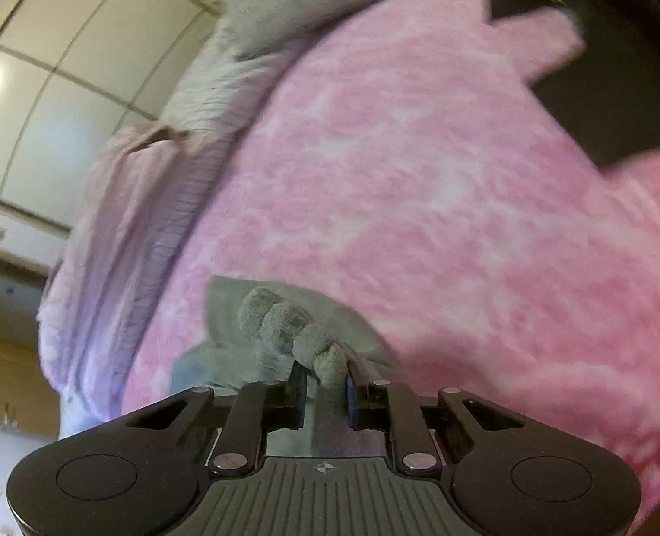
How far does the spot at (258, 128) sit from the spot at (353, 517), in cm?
About 66.7 cm
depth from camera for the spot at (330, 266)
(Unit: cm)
About 36.3 cm
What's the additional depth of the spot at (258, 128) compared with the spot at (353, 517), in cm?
About 56.2 cm
